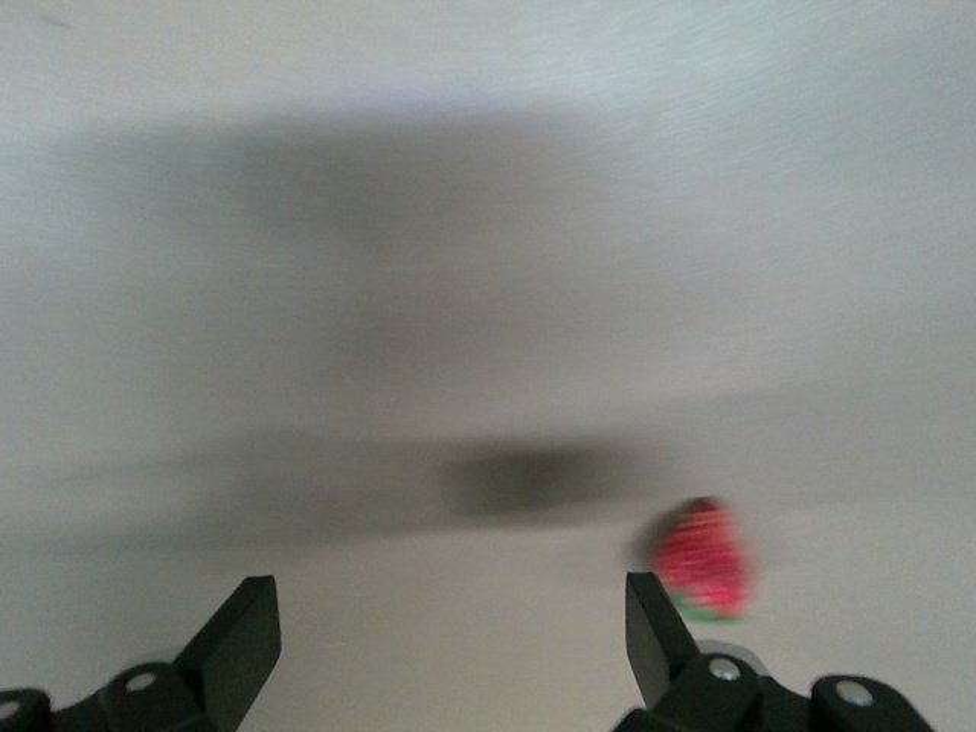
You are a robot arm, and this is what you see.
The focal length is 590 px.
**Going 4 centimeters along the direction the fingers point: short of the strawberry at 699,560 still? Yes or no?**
no

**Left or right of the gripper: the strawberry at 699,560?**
Right.

